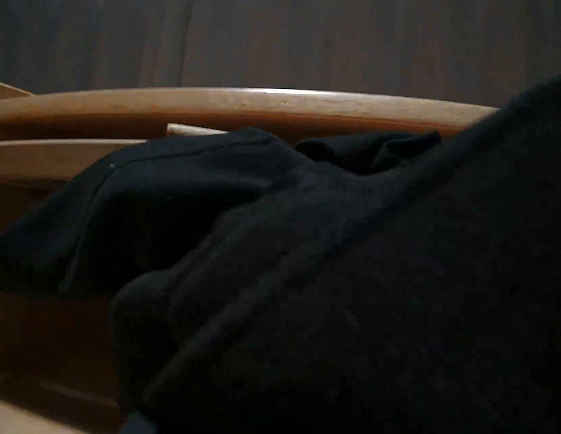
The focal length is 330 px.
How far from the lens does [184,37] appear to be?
1.038 m

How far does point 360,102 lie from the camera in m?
0.178

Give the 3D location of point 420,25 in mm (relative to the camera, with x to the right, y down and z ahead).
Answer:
(400, -556, 907)

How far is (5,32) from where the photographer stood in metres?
1.148

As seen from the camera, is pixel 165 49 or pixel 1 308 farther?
pixel 165 49

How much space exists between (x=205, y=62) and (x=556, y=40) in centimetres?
106.8

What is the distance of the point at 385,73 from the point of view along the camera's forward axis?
924 mm

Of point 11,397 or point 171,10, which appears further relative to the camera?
point 171,10

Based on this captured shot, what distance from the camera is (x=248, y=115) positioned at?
0.187 meters

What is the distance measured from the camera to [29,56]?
111.5cm

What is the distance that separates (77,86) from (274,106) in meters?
1.189

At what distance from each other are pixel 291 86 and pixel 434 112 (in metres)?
0.871

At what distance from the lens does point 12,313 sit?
23.2cm

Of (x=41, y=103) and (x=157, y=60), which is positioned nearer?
(x=41, y=103)

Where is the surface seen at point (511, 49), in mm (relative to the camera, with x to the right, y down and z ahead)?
(658, -493, 855)

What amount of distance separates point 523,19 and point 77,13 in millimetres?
1473

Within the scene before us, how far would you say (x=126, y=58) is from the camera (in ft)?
3.433

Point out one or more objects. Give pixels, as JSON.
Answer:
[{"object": "shirt", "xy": [374, 290]}]
